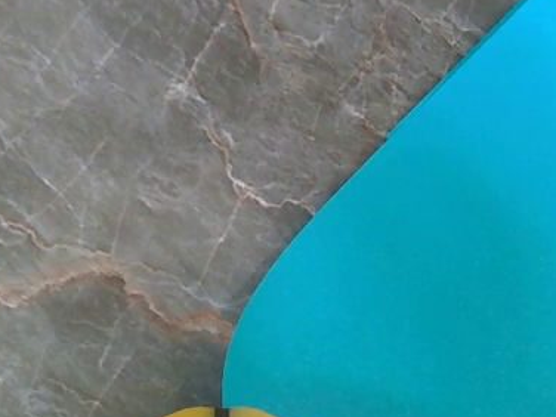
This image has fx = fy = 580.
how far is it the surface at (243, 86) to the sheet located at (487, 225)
About 64 mm
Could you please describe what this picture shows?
A smooth, plain item with a curved edge lies over a veined, stone-like surface, with a bit of something yellow at the bottom edge.
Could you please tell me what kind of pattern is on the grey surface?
Marble-like veins
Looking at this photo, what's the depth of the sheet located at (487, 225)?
About 136 mm
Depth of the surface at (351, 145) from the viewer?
About 134 mm
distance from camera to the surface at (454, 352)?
About 129 mm
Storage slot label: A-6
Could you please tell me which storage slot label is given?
A-6
